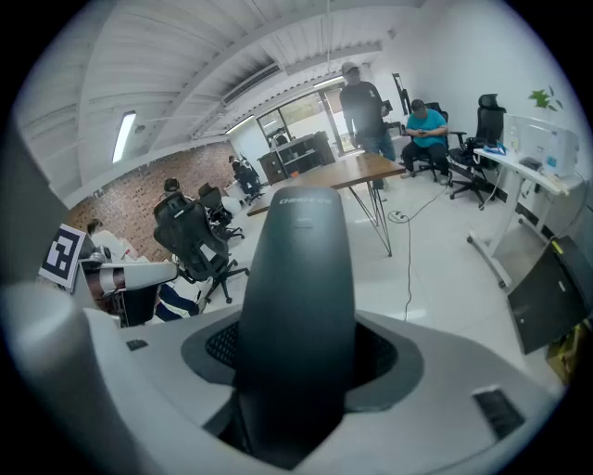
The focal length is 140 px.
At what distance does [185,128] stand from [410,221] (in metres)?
4.848

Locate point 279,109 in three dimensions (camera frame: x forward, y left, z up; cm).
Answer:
(390.4, 61.9, 441.9)

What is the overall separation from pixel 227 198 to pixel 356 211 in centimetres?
355.1

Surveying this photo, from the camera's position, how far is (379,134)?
1246 millimetres

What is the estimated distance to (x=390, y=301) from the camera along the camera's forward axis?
2.423 ft

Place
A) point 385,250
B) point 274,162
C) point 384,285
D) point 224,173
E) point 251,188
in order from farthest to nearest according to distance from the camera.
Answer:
point 224,173 → point 251,188 → point 274,162 → point 385,250 → point 384,285

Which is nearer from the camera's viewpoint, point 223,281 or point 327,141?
point 223,281

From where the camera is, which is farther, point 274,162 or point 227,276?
point 274,162

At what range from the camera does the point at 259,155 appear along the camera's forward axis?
4951 millimetres

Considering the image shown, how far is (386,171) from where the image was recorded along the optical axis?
0.577 meters

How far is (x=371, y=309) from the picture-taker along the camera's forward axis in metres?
0.762

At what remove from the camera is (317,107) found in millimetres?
3663

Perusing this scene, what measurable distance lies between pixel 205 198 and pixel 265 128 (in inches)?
161.78

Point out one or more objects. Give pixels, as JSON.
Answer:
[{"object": "black telephone handset", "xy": [296, 296]}]

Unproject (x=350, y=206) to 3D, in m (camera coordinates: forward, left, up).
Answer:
(1.794, -0.729, 0.378)

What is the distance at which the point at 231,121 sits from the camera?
381.9 centimetres

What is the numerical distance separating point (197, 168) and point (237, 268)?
11.554 feet

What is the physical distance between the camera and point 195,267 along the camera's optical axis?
1050mm
